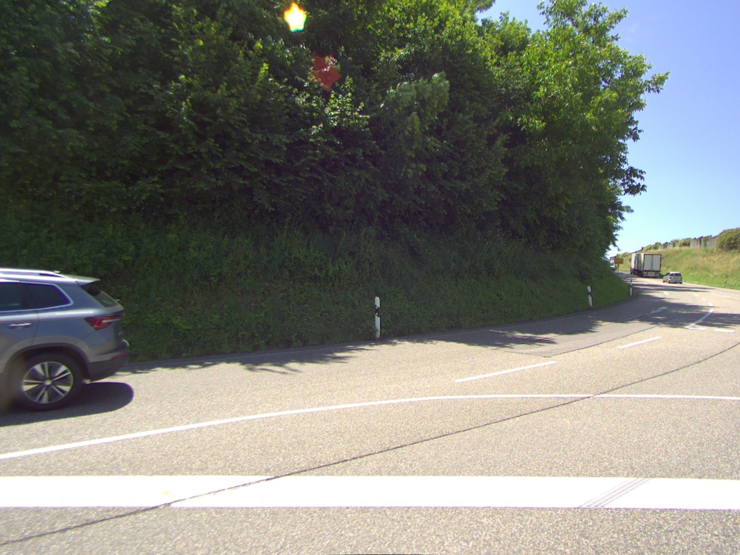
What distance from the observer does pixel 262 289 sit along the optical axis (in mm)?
11854

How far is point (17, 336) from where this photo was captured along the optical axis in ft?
17.4

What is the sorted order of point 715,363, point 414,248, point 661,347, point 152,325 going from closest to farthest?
point 152,325
point 715,363
point 661,347
point 414,248

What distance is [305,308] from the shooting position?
475 inches

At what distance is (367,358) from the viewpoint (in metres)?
8.45

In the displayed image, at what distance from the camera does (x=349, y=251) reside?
14.1 m

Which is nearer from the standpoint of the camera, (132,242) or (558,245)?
(132,242)

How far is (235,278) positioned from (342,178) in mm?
4483

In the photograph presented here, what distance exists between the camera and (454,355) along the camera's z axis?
8.89 metres

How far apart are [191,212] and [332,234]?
166 inches

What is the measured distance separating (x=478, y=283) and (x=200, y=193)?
10.3 metres

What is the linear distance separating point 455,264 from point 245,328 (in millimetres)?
8772

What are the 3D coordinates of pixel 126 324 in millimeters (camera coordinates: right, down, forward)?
(-3092, 576, 5900)

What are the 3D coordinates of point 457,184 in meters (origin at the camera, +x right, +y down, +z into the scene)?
(3.33, -3.41, 17.29)

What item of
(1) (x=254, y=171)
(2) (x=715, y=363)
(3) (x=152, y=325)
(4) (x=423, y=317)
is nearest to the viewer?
(3) (x=152, y=325)

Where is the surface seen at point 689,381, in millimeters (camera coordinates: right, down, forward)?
(4815, 1502, 6692)

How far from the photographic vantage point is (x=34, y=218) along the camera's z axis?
33.5ft

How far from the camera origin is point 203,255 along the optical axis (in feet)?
37.6

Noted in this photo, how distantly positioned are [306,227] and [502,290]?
27.4 ft

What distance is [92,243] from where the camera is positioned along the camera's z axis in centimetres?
1010

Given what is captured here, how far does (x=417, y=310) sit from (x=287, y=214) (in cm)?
477

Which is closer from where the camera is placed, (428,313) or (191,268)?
(191,268)

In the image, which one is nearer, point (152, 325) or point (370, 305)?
point (152, 325)
